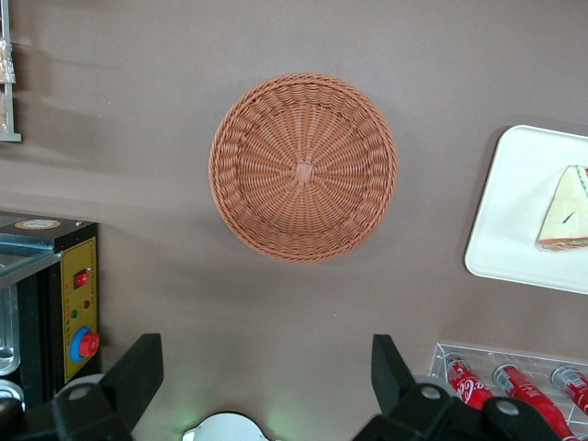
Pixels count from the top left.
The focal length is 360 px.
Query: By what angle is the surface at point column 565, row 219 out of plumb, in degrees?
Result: about 14°
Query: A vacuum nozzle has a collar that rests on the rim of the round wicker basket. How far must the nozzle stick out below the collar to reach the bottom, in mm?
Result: about 44mm
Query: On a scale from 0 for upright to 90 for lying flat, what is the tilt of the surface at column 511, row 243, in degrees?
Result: about 89°
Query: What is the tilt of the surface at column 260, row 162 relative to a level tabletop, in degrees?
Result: about 1°
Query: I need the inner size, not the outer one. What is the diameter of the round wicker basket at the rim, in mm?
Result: about 275mm
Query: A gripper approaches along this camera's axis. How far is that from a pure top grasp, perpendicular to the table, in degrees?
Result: about 12°
